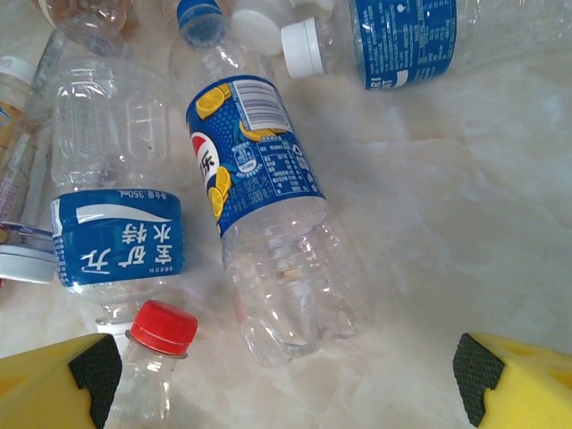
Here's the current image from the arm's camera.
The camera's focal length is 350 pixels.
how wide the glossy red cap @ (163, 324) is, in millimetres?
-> 29 millimetres
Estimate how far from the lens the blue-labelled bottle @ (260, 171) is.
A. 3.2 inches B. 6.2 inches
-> B. 6.2 inches
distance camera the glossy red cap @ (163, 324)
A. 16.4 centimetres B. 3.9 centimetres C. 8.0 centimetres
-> A. 16.4 centimetres
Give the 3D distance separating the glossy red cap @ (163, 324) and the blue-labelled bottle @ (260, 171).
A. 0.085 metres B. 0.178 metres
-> A. 0.085 metres
